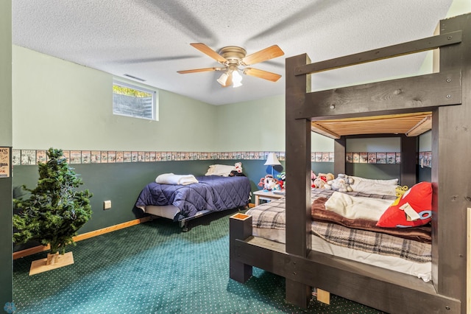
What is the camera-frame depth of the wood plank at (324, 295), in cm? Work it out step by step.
Opposite edges: (317, 288), (329, 304)
Real size across the line of sight ≈ 14.6 cm
Apparent size = √((329 − 317)² + (304 − 288)²) = 20 px
Focal length ≈ 210 px
Depth = focal length × real size / apparent size = 210 × 14.6 / 20 = 153.3 cm
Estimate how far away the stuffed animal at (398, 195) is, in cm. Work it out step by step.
Opposite edges: (406, 185), (392, 204)
Real size across the line of sight ≈ 28.7 cm
Apparent size = √((406 − 392)² + (204 − 185)²) = 24 px
Depth = focal length × real size / apparent size = 210 × 28.7 / 24 = 251.1 cm
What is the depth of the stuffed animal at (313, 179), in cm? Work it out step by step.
Opposite edges: (311, 170), (312, 187)
Real size across the line of sight ≈ 29.2 cm
Apparent size = √((312 − 311)² + (187 − 170)²) = 17 px
Depth = focal length × real size / apparent size = 210 × 29.2 / 17 = 360.7 cm
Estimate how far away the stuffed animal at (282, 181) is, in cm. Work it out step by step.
Opposite edges: (281, 172), (282, 189)
Real size across the line of sight ≈ 32.1 cm
Apparent size = √((282 − 281)² + (189 − 172)²) = 17 px
Depth = focal length × real size / apparent size = 210 × 32.1 / 17 = 396.5 cm
